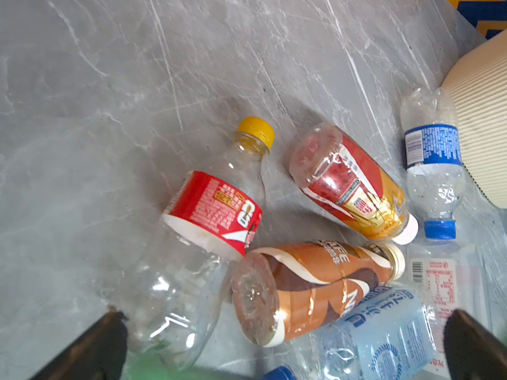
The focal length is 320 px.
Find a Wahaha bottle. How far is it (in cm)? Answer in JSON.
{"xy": [171, 290], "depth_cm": 17.6}
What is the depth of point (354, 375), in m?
0.226
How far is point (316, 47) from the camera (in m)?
0.364
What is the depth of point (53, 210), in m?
0.209
